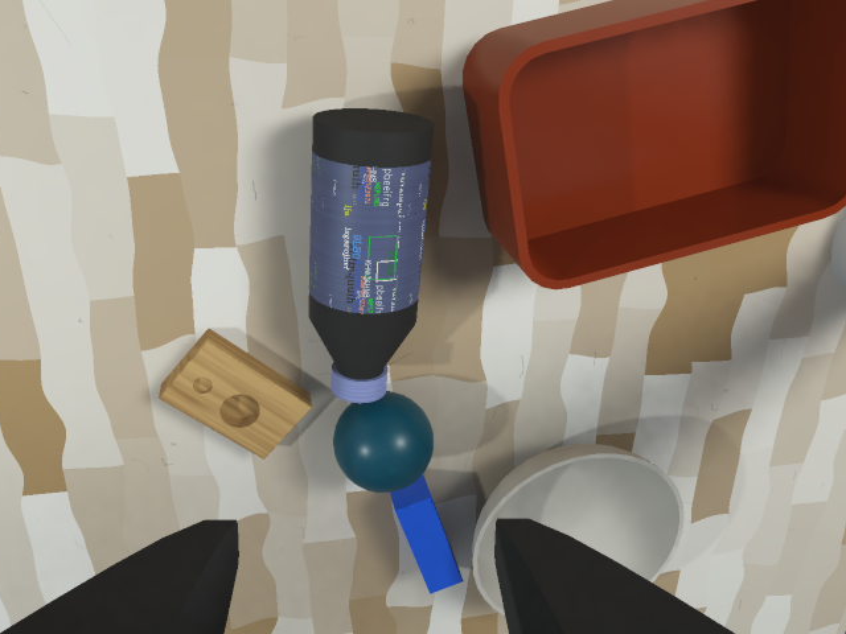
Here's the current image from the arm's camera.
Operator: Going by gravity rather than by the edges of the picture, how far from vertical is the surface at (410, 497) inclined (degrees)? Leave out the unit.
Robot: 1
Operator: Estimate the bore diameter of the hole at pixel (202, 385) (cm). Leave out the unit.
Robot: 1.0
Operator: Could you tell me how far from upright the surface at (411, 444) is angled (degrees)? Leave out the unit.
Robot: 53
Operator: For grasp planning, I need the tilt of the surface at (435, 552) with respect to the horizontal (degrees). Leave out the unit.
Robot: 0
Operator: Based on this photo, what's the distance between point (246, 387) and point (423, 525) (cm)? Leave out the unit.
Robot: 13.9
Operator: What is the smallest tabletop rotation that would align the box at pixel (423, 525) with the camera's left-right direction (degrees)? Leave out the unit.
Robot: 73
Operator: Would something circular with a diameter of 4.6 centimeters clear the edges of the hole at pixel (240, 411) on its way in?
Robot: no
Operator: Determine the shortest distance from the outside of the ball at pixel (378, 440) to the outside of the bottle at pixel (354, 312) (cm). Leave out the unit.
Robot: 0.7
